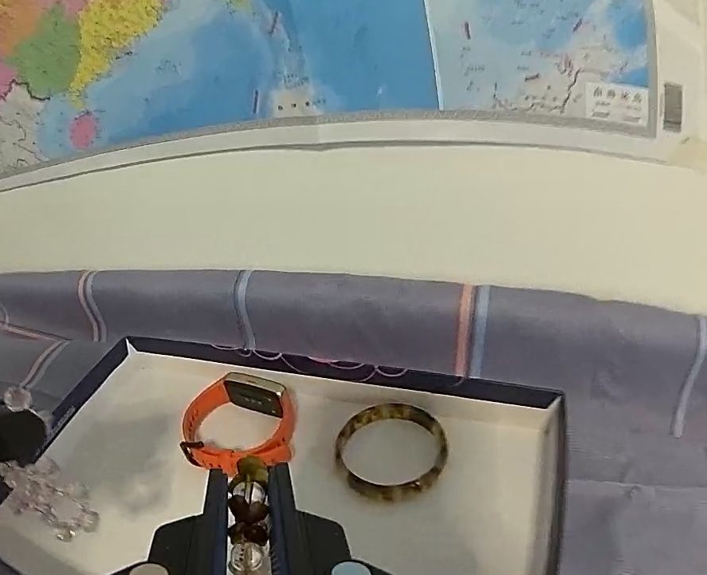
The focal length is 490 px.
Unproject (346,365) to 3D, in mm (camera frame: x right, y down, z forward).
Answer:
(-4, 45, 282)

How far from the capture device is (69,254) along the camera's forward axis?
42.4cm

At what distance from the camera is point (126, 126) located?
33.4 cm

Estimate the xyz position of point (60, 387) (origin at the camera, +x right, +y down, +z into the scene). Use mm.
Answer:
(-231, 76, 331)

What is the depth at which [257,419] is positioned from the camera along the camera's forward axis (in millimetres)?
285

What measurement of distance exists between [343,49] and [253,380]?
208 mm

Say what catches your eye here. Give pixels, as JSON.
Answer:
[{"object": "brown flower bracelet", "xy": [251, 547]}]

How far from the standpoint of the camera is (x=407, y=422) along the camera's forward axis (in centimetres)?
27.3

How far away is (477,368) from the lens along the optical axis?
324mm

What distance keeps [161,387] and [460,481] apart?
0.210 m

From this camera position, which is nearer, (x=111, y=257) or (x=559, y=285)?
(x=559, y=285)

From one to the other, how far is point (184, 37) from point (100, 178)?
152 millimetres

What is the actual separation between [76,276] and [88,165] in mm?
116

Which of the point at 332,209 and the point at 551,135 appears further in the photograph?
the point at 332,209

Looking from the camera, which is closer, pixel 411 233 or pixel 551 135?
pixel 551 135

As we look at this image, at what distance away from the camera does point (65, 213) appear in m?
0.397

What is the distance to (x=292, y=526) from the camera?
0.292 feet

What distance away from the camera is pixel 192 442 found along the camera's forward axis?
262 millimetres
